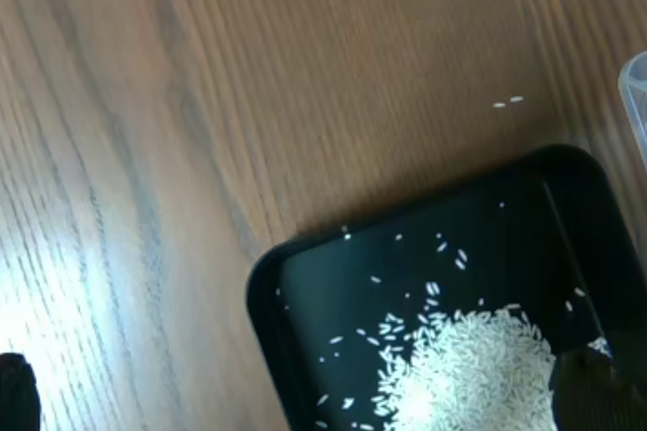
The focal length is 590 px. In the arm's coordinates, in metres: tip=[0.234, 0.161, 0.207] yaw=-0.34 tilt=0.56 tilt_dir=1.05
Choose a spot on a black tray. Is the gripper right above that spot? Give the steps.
Black tray: at (531, 219)
Where the gripper would land: (244, 275)
Error right in the image ≈ 0.156 m
Error up in the image ≈ 0.031 m
Image right, in the arm's axes = (cos(yaw), sin(yaw)) = (cos(-0.34), sin(-0.34)) = (0.943, -0.333)
Image up, in the arm's axes = (-sin(yaw), cos(yaw)) = (0.333, 0.943)
Move = error right × image right + error up × image up = 0.156 × (0.943, -0.333) + 0.031 × (0.333, 0.943) = (0.157, -0.023) m
Goal = tip + move = (0.234, 0.161) + (0.157, -0.023) = (0.391, 0.138) m
Length of the move = √(0.157² + (-0.023)²) = 0.159 m
Lined up (within 0.02 m)? 0.159 ≥ 0.02, so no
